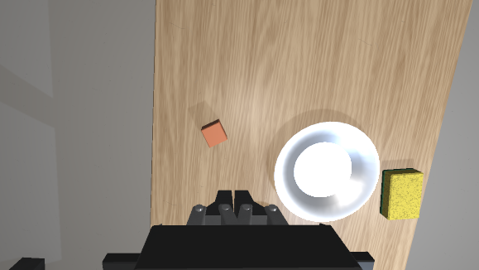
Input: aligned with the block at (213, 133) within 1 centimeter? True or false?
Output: False
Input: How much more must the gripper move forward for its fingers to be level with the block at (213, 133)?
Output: 22.9 centimeters ahead.
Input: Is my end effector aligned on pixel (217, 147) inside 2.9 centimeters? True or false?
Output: False
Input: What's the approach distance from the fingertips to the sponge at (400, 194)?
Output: It's 23.3 centimeters.
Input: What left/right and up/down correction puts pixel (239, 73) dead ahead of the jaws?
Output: Just 2.9 centimeters to the right and 8.3 centimeters up.
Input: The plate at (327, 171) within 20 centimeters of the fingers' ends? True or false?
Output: False
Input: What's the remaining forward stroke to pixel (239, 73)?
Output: 27.0 centimeters in the pointing direction.
